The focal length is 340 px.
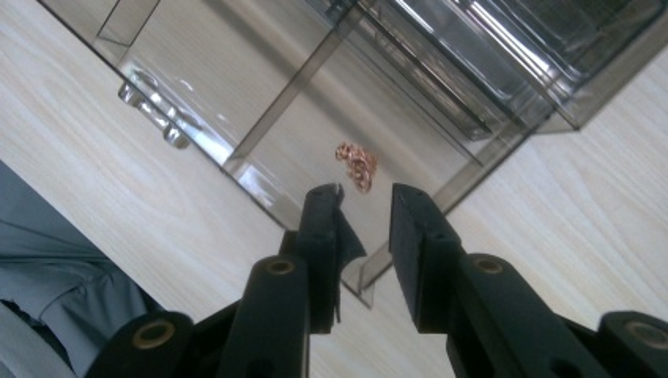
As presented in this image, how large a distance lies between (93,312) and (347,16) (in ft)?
1.003

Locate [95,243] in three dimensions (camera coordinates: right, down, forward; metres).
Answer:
(-0.165, 0.038, 0.235)

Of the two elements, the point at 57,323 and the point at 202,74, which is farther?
the point at 57,323

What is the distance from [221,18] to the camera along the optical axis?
0.208 m

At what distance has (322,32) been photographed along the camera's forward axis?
0.670 feet

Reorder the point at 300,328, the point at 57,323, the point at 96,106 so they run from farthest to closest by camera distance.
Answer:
the point at 57,323
the point at 96,106
the point at 300,328

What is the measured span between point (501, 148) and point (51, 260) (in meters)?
0.371

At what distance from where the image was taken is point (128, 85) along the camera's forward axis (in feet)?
0.439

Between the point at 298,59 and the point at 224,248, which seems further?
the point at 224,248

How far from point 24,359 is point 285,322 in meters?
0.331

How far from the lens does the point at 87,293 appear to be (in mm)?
286

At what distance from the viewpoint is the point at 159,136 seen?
22.2cm

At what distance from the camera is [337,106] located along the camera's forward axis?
0.209 metres

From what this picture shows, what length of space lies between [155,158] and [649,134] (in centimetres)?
30.1

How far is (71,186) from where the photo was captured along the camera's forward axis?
0.232 meters

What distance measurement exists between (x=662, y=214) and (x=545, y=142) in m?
0.081

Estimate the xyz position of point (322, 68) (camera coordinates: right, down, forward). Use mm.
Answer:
(-7, -73, 207)

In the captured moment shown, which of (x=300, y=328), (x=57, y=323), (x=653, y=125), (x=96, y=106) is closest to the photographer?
(x=300, y=328)

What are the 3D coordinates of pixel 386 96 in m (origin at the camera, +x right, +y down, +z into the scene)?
(0.032, -0.055, 0.206)

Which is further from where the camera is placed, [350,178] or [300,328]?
[350,178]

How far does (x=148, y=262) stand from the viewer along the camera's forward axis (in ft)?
0.767

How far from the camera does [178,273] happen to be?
0.764ft

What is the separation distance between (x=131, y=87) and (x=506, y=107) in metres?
0.192
